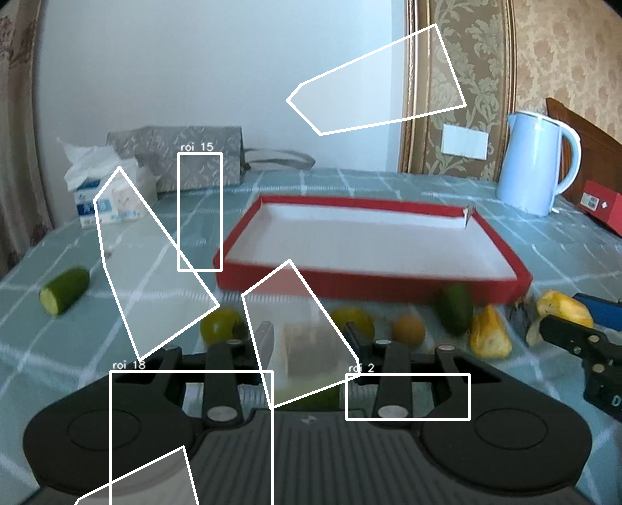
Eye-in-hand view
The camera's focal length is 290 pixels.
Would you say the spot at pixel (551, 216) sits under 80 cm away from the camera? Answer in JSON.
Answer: {"answer": true}
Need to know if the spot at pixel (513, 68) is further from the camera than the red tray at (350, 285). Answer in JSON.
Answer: {"answer": true}
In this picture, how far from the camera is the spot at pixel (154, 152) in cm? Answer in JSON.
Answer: {"answer_cm": 47.7}
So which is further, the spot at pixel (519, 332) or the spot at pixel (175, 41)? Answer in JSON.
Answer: {"answer": "spot at pixel (175, 41)"}
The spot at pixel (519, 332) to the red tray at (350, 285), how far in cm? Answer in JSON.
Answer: {"answer_cm": 16.4}
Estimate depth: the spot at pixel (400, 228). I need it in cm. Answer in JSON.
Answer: {"answer_cm": 38.7}
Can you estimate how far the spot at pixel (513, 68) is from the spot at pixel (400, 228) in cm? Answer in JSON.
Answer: {"answer_cm": 80.5}
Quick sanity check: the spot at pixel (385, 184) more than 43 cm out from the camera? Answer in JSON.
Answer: {"answer": true}
